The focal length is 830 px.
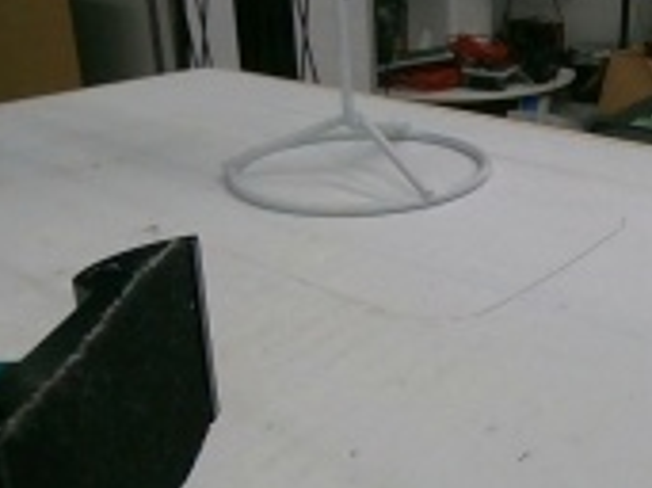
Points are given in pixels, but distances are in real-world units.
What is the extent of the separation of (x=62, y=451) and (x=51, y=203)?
37.4 centimetres

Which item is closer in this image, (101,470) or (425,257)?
(101,470)

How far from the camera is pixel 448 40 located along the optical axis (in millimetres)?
3096

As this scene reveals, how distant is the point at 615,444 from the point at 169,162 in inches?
13.17

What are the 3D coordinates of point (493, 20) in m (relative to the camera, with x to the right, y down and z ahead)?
(0.692, -0.919, 3.353)

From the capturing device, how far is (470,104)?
294.8cm

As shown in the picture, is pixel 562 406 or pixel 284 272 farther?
pixel 284 272

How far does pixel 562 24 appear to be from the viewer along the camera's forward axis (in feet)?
10.76

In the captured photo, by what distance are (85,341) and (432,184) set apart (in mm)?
355

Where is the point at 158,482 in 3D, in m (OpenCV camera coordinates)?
(-0.017, 0.024, 0.088)

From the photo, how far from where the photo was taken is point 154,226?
387 millimetres

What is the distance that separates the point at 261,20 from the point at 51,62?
0.83 metres

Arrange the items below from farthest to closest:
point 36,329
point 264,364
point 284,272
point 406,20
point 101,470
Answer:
point 406,20 → point 284,272 → point 36,329 → point 264,364 → point 101,470

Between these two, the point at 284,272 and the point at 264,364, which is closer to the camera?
the point at 264,364

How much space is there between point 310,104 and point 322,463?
16.16 inches

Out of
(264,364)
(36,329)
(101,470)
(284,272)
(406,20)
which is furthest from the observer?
(406,20)

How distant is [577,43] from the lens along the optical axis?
3342 millimetres

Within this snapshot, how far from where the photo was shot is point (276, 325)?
0.947ft

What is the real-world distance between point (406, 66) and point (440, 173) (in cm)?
274.0

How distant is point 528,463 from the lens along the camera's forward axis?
20.7 centimetres

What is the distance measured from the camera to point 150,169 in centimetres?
47.2

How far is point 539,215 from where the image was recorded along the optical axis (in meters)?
0.37

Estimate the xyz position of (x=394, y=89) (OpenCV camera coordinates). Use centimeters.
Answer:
(26.2, -57.6, 309.8)
